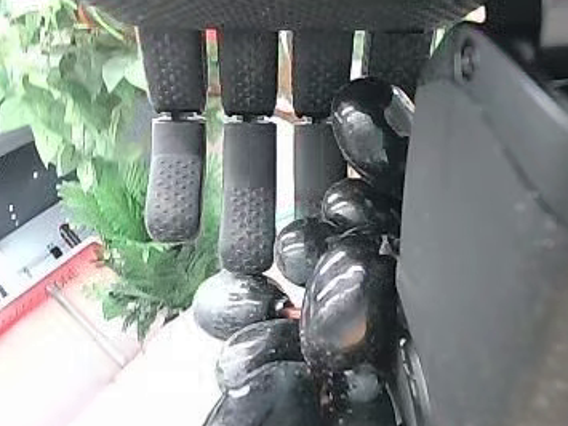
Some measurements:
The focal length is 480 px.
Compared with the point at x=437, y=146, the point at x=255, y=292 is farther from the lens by 2.3 in.
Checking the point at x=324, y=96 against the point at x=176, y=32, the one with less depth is the point at x=176, y=32.
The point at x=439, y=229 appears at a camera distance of 2.8 in.
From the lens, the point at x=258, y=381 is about 3.6 in away.
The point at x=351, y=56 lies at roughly 5.5 in from the camera.
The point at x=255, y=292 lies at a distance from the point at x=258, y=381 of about 1.5 in.
